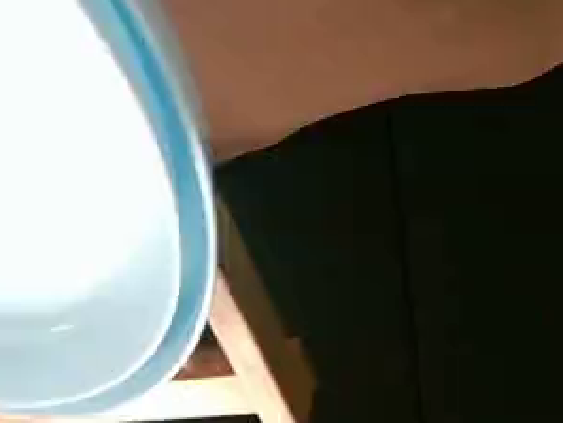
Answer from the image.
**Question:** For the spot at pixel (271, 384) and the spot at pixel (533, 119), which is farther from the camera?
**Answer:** The spot at pixel (533, 119).

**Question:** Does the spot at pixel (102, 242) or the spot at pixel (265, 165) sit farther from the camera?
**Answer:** The spot at pixel (265, 165).

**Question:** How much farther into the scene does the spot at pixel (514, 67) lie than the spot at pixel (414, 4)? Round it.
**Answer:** 10 centimetres.

